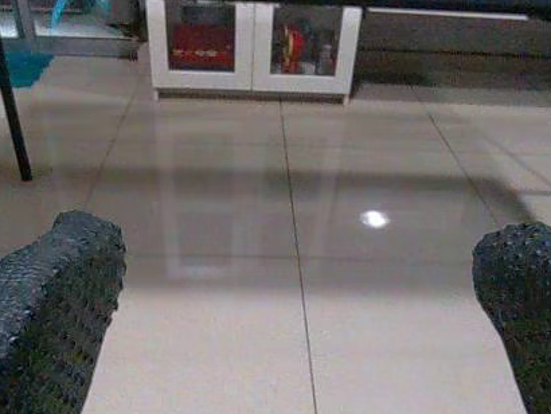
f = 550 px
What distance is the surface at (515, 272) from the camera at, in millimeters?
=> Roughly 92 mm from the viewpoint.
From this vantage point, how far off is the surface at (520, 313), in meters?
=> It's about 0.090 m away.
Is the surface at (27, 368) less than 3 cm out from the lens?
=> no
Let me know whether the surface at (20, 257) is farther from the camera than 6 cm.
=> yes
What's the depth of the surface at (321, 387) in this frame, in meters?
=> Maybe 0.990 m.
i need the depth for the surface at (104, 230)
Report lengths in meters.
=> Roughly 0.094 m from the viewpoint.
